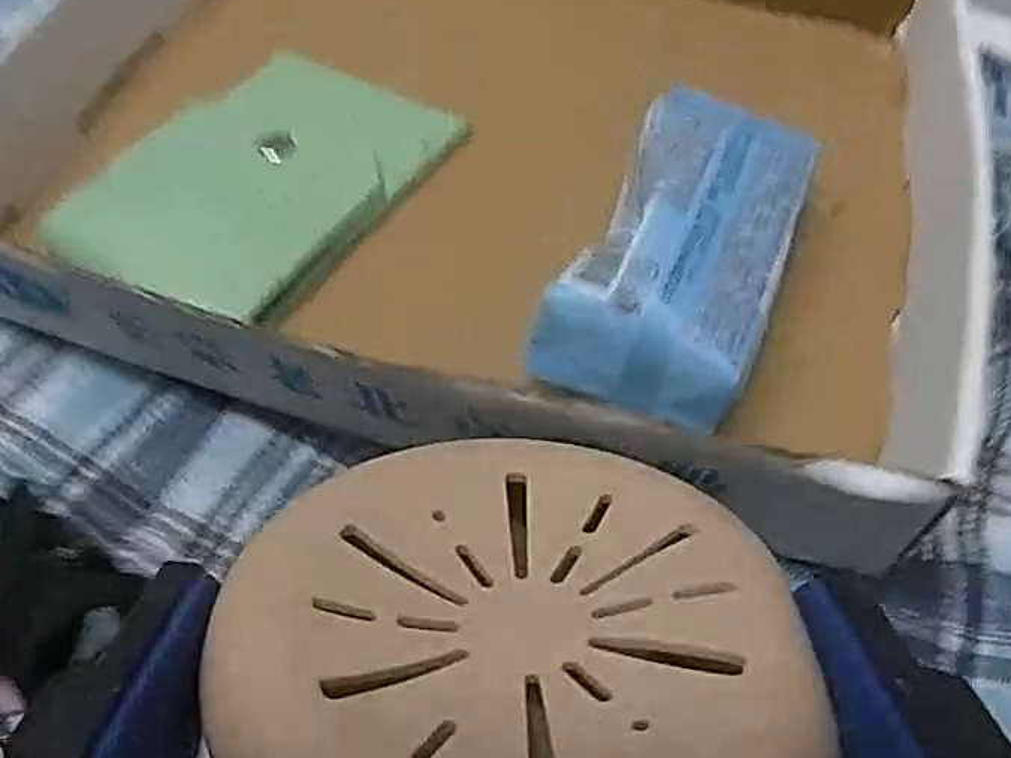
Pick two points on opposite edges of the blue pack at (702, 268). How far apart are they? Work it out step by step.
Actual size ≈ 3.6 cm
Edge pixels: (607, 232), (776, 296)
Apparent size = √((776 − 607)² + (296 − 232)²) = 181 px
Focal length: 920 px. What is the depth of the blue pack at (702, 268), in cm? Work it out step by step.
Distance = focal length × actual size ÷ apparent size = 920 × 3.6 ÷ 181 = 18.3 cm
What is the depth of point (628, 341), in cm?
17.1
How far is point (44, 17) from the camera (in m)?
0.222
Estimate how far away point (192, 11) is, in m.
0.281
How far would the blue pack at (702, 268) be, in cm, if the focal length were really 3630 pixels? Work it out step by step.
Distance = focal length × actual size ÷ apparent size = 3630 × 3.6 ÷ 181 = 72.2 cm
